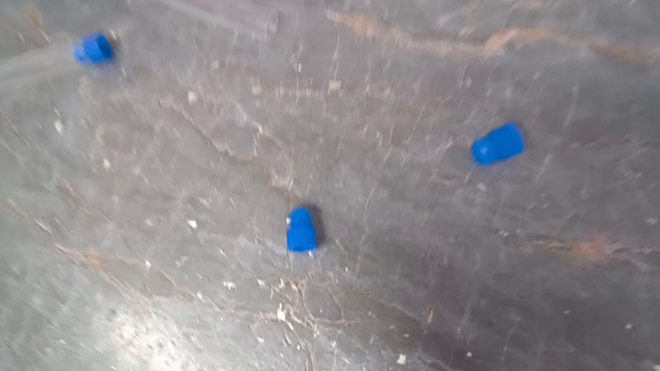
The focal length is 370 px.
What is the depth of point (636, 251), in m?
0.176
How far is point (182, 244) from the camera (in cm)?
21.7
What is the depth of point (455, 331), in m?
0.183
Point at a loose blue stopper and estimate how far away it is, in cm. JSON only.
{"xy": [302, 229], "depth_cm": 19.4}
